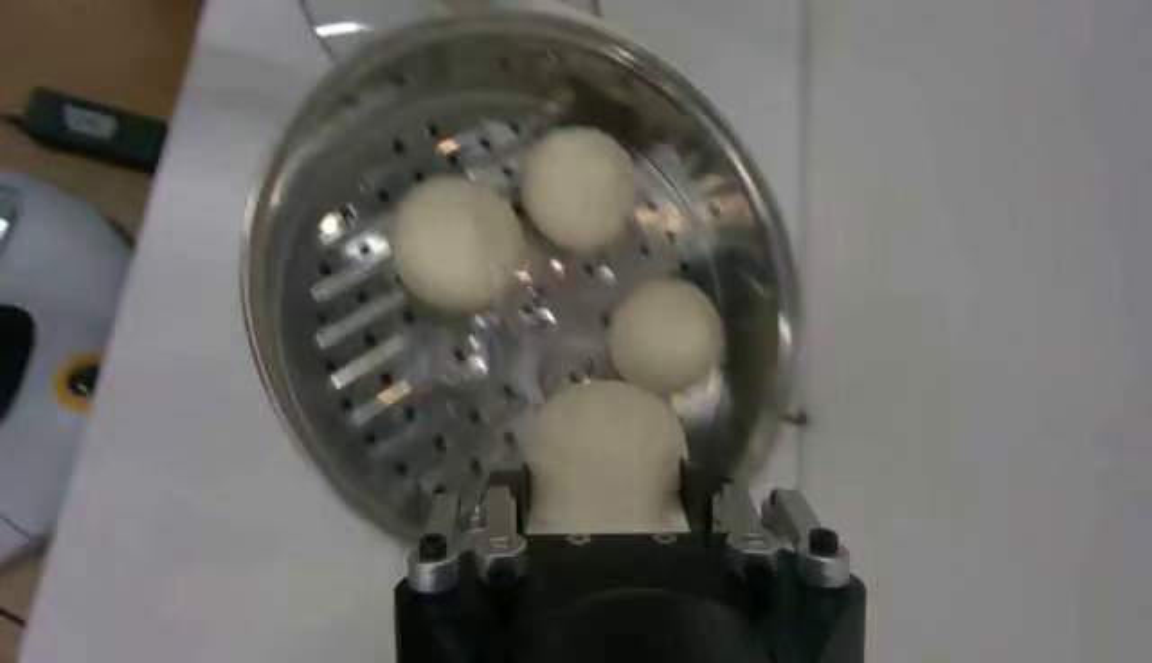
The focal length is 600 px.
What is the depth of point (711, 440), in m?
0.354
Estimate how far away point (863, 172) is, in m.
0.604
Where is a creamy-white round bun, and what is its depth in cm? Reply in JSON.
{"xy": [578, 193], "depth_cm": 34.4}
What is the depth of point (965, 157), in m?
0.504
